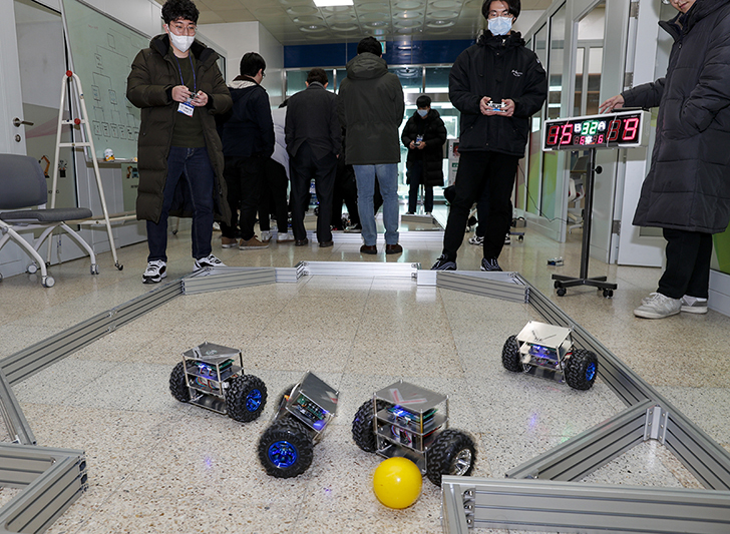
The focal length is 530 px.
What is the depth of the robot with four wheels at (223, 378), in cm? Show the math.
Opposite edges: (172, 370), (266, 402)
Real span ≈ 27.3 cm
Span in the image = sqrt((266 - 172)^2 + (402 - 370)^2) = 99 px
Depth = focal length * real span / span in the image = 530 * 27.3 / 99 = 146.2 cm
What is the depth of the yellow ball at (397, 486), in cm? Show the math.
Opposite edges: (397, 457), (397, 509)
Real span ≈ 10.2 cm
Span in the image = 509 - 457 = 52 px
Depth = focal length * real span / span in the image = 530 * 10.2 / 52 = 104.0 cm
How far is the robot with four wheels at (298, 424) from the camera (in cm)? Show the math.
Opposite edges: (321, 379), (272, 475)
Real span ≈ 24.6 cm
Span in the image = sqrt((321 - 272)^2 + (475 - 379)^2) = 108 px
Depth = focal length * real span / span in the image = 530 * 24.6 / 108 = 120.7 cm
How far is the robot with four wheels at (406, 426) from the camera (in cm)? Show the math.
Opposite edges: (358, 409), (474, 465)
Real span ≈ 28.6 cm
Span in the image = sqrt((474 - 358)^2 + (465 - 409)^2) = 129 px
Depth = focal length * real span / span in the image = 530 * 28.6 / 129 = 117.5 cm
